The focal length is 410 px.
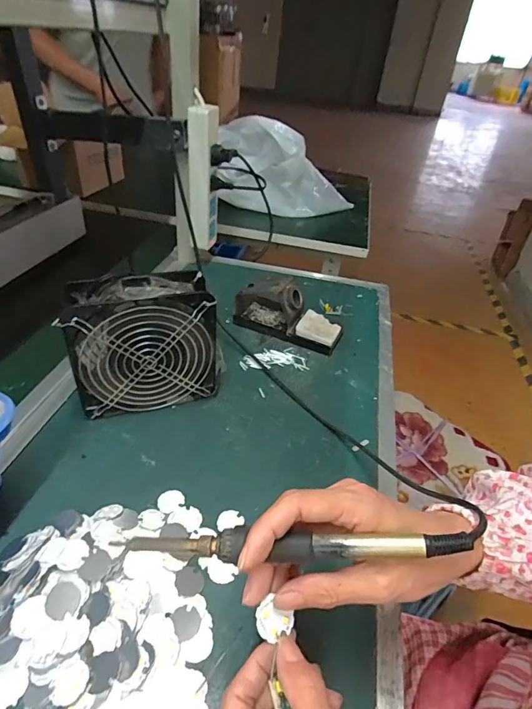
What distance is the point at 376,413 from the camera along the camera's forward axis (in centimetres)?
51.1

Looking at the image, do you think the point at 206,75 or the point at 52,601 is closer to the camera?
the point at 52,601

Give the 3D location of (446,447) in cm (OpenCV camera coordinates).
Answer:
(35.5, 18.2, 80.7)

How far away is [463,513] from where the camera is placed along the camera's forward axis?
0.940 feet

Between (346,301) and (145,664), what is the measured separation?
571 mm

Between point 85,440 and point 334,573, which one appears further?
point 85,440

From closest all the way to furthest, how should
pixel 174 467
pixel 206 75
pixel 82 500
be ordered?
pixel 82 500 < pixel 174 467 < pixel 206 75

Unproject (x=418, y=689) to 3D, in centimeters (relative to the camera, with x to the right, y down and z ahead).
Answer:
(14.6, 32.2, 39.5)

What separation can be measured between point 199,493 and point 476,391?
1.643 m

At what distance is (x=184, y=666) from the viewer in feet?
0.960

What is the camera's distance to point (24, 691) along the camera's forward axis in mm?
275

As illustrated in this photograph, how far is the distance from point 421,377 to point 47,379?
1609 mm

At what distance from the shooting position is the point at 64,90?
4.492 feet

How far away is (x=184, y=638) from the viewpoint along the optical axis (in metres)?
0.307

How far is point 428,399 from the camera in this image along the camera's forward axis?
65.98 inches

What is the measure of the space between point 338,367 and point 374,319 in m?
0.145

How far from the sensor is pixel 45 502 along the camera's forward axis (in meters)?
0.384

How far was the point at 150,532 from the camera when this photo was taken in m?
0.364

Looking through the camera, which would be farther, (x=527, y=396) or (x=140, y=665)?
(x=527, y=396)

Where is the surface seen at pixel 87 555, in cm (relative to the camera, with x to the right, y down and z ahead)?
(-14.4, 16.3, 33.2)

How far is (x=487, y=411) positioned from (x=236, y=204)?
1313 mm

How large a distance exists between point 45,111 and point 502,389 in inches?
72.65

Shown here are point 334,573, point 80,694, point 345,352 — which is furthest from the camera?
point 345,352
